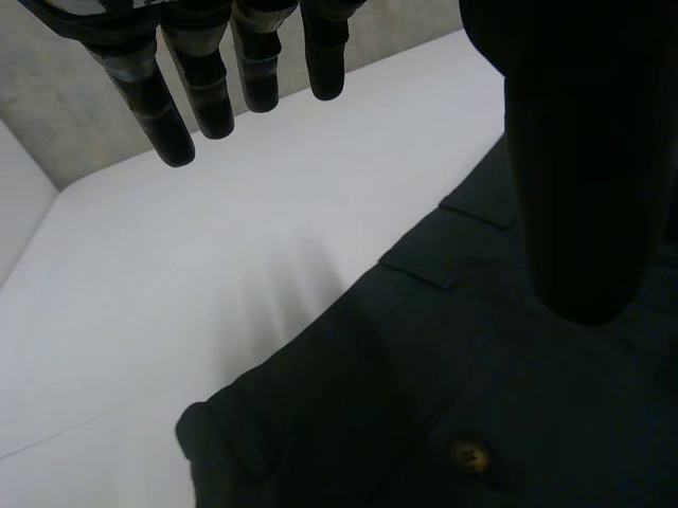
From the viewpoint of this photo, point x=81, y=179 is 686 millimetres away.
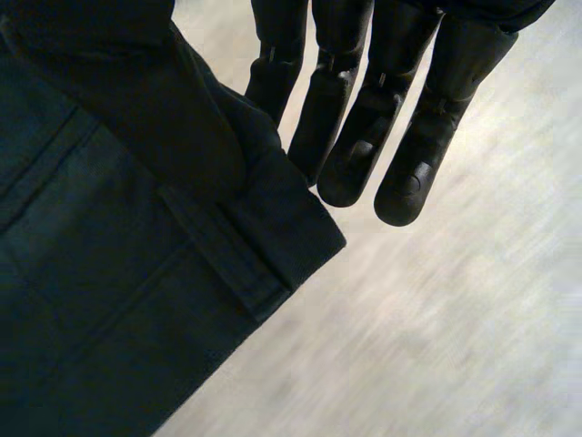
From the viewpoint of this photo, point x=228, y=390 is 489 millimetres away.
